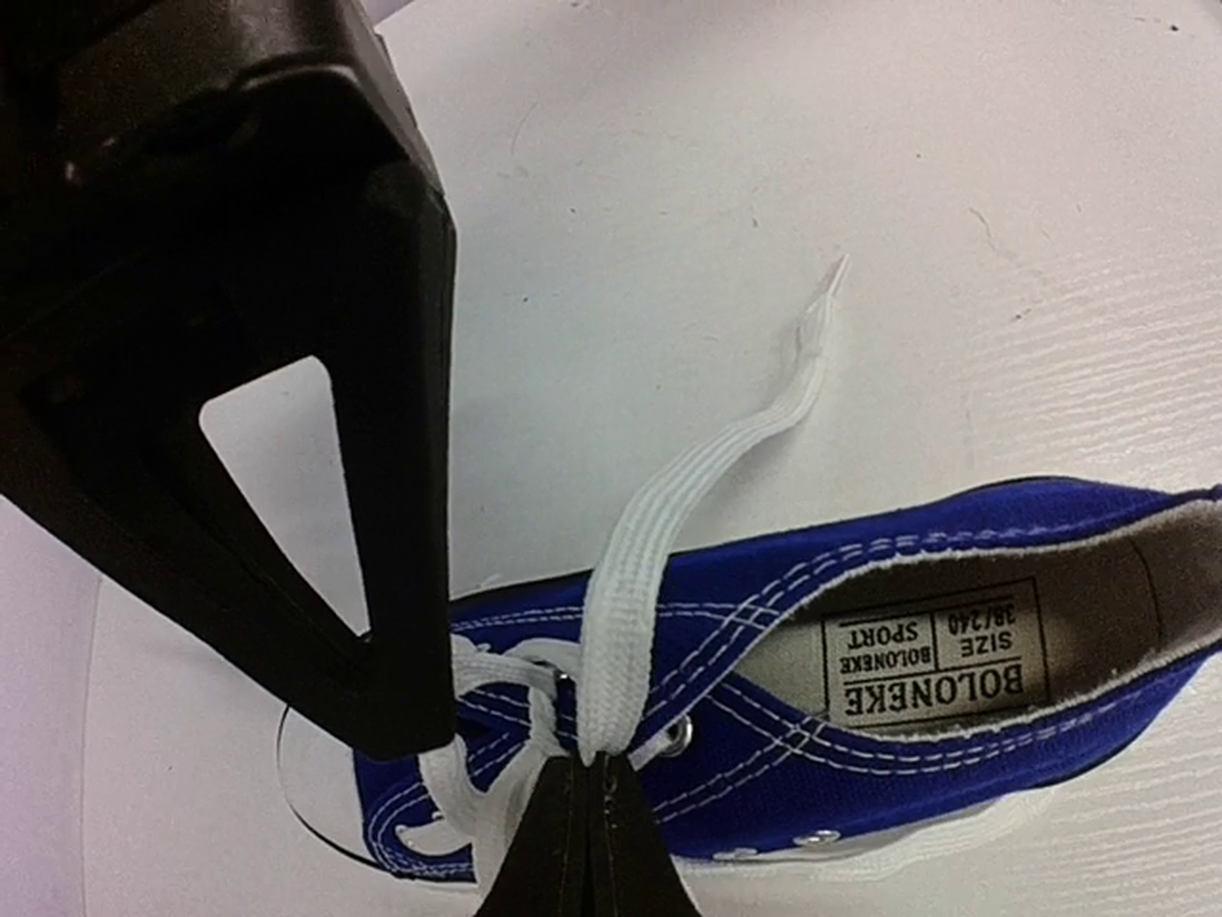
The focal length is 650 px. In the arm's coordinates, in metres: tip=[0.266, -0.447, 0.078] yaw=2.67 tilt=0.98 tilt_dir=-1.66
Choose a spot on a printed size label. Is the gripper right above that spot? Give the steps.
Printed size label: at (961, 654)
Spot straight below the gripper: (733, 755)
Gap right in the image: about 0.058 m
Gap up in the image: about 0.018 m
Image right, in the arm's axes = (cos(yaw), sin(yaw)) = (cos(2.67), sin(2.67)) = (-0.891, 0.454)
Image up, in the arm's axes = (-sin(yaw), cos(yaw)) = (-0.454, -0.891)
Move = gap right * image right + gap up * image up = 0.058 * (-0.891, 0.454) + 0.018 * (-0.454, -0.891) = (-0.060, 0.010) m
Goal = tip + move = (0.266, -0.447) + (-0.060, 0.010) = (0.206, -0.437) m
Distance to move = sqrt((-0.060)^2 + 0.010^2) = 0.061 m
Lined up (within 0.02 m)? 0.061 >= 0.02, so no
